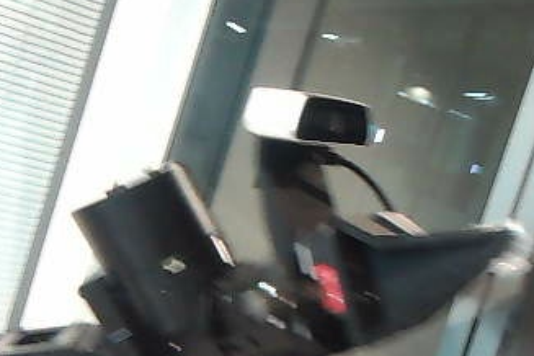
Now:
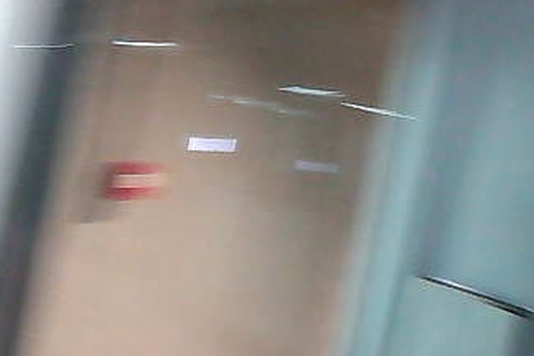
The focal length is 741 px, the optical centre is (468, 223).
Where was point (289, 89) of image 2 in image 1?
[455, 88]
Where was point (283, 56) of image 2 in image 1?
[453, 55]
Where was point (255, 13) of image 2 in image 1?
[432, 11]
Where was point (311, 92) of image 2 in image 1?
[475, 94]
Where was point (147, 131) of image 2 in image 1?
hidden
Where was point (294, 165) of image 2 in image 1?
[450, 165]
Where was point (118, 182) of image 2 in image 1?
hidden
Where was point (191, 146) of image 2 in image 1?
hidden
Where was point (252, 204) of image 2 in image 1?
[404, 198]
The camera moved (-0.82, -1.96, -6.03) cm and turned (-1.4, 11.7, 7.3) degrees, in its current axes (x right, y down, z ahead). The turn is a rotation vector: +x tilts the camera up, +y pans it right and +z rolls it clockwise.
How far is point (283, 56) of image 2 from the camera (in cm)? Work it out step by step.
Same point in image 1: (453, 55)
Lens distortion: small
With the camera's turn undone = (453, 55) rotated by (1.4, -11.7, -7.3) degrees = (275, 44)
Disparity in y = 44 − 56 = -12 px
Pixels from centre = 44 − 223 = -179 px
Depth = (focal length × move down − pixels from centre × move ahead) / disparity = (741 × (-1.96) − (-179) × (-6.03)) / (-12) = (-1452.36 − 1079.37) / (-12) = -2531.73 / (-12) = 211.0 cm
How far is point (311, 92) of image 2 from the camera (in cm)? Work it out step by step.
Same point in image 1: (475, 94)
Lens distortion: small
With the camera's turn undone = (475, 94) rotated by (1.4, -11.7, -7.3) degrees = (304, 82)
Disparity in y = 82 − 92 = -10 px
Pixels from centre = 82 − 223 = -141 px
Depth = (focal length × move down − pixels from centre × move ahead) / disparity = (741 × (-1.96) − (-141) × (-6.03)) / (-10) = (-1452.36 − 850.23) / (-10) = -2302.59 / (-10) = 230.3 cm
